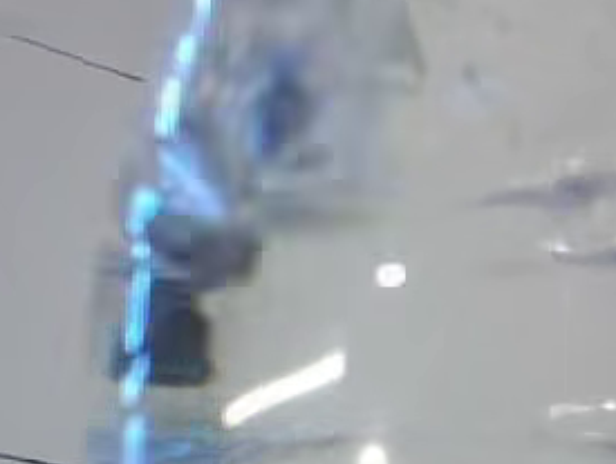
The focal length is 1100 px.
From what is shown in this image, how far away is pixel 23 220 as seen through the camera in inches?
40.63

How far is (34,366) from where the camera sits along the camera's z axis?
99.8 centimetres

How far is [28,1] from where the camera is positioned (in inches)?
42.69

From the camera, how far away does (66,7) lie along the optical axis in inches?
43.24
